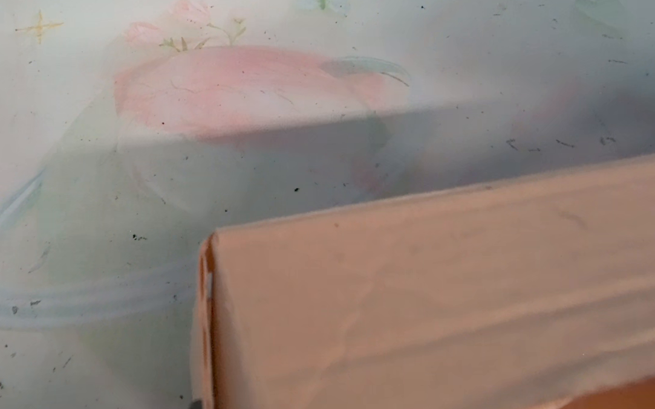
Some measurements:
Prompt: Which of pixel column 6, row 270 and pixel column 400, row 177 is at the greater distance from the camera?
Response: pixel column 400, row 177

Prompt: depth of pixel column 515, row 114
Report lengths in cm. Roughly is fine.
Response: 28

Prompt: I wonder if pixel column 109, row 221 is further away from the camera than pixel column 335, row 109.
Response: No

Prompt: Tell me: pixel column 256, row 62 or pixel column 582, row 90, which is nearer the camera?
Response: pixel column 256, row 62

